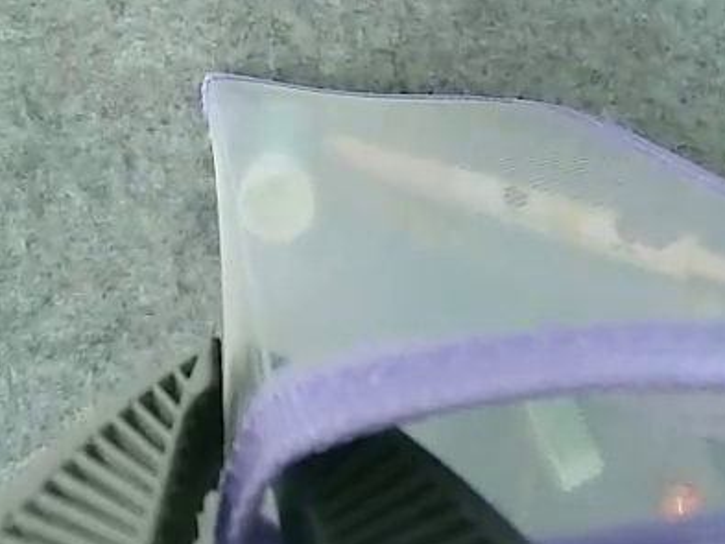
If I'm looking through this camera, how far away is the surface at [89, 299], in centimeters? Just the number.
27.7

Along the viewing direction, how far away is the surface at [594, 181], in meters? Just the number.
0.284

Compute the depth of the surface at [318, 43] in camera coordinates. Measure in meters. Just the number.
0.293

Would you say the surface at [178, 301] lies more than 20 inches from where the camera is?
no

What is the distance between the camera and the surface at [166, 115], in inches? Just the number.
11.2

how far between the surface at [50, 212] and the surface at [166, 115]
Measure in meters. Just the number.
0.052

